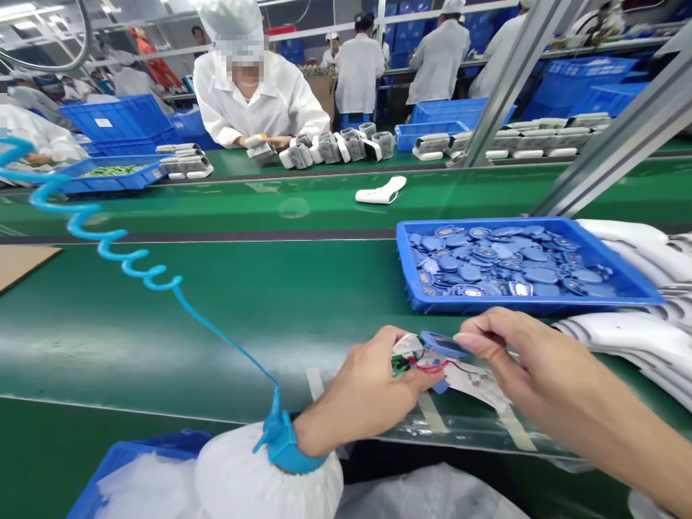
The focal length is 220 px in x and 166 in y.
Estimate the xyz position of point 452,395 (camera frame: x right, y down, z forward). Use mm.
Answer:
(115, 197, 263)

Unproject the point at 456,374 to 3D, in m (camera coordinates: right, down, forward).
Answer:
(0.110, 0.154, 0.245)

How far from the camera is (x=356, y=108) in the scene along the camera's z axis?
8.513ft

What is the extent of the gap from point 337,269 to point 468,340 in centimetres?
24.3

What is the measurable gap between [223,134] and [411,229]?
100.6 centimetres

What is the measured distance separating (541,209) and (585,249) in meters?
0.109

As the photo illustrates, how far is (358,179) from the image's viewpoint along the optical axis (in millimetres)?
779

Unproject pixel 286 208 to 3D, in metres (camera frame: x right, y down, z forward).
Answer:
(-0.334, -0.383, 1.222)

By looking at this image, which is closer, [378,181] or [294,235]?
[294,235]

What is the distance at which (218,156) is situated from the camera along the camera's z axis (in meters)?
1.018

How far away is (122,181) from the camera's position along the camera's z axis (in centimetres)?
60.0

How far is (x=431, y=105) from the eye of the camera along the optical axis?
1.786 m

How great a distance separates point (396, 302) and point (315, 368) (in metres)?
0.168

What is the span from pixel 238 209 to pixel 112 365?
109.8cm

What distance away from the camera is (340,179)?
78.2 centimetres

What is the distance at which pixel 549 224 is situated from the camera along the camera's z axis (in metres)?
0.373

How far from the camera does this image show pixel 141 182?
625mm

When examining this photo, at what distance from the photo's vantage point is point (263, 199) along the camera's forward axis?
120.7cm

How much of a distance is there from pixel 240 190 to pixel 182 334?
3.764 ft
